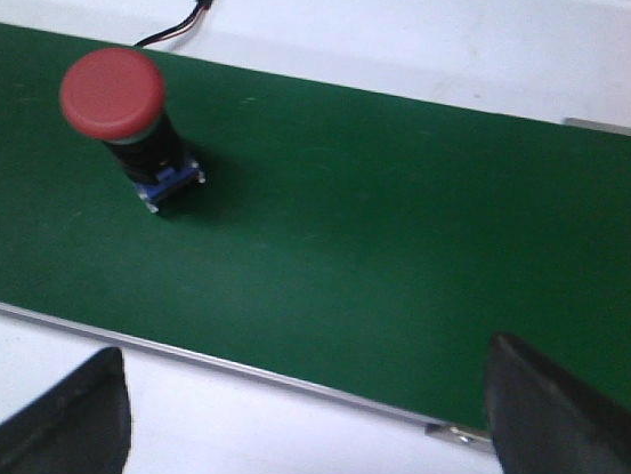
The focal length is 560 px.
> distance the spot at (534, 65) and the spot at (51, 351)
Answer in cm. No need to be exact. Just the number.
34
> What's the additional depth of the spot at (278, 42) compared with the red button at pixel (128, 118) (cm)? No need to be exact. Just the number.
19
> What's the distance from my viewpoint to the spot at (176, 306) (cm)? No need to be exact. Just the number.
25
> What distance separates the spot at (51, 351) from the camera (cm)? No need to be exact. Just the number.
32
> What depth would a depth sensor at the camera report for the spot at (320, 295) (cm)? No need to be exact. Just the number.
25
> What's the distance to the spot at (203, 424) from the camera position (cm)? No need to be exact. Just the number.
30
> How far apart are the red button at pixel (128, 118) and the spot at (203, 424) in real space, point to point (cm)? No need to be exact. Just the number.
18
